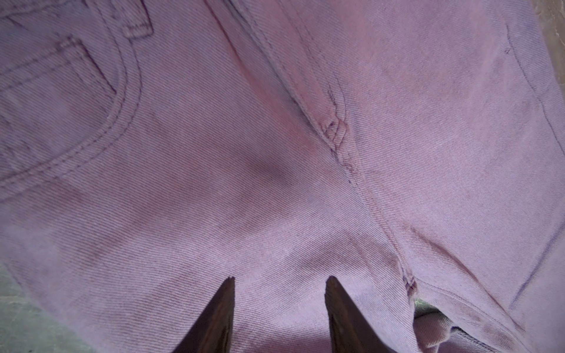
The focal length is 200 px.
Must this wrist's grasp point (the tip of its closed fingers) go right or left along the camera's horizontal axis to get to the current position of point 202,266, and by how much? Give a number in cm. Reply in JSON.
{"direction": "left", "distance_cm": 5.6}

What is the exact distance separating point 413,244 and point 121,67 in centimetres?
25.8

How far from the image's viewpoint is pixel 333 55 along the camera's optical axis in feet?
0.48

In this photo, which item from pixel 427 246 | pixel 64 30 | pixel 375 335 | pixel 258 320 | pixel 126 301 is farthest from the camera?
pixel 427 246

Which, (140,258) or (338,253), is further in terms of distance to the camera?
(338,253)

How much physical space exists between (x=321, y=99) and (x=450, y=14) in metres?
0.14

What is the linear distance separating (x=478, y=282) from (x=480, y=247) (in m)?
0.04

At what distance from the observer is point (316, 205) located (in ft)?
0.52

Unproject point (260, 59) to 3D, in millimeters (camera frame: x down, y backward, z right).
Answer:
(-73, -133, -13)

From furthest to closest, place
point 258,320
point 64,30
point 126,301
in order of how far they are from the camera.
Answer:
point 258,320 → point 126,301 → point 64,30

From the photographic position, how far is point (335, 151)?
0.512 feet

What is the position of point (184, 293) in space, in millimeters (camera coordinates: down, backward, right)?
(78, -140, -68)

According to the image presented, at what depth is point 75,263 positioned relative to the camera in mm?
120

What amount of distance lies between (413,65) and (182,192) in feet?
0.67

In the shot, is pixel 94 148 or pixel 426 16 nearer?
pixel 94 148

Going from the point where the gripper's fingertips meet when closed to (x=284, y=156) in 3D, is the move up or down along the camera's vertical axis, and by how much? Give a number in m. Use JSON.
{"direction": "up", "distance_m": 0.063}

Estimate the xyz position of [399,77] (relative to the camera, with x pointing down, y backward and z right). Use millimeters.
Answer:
(-75, -163, 98)

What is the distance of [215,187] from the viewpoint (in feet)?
0.45

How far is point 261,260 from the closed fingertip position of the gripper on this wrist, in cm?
6.0

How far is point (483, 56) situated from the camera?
7.26 inches

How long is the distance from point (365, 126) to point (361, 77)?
0.04 m

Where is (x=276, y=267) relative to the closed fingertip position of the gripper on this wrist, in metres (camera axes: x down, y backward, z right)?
(0.018, -0.061, -0.003)

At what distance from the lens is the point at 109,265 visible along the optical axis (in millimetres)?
125

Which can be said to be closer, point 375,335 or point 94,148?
point 375,335

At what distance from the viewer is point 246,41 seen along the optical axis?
13.0 centimetres

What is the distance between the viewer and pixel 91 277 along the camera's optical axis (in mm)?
123

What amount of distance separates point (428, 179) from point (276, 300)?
0.17 m
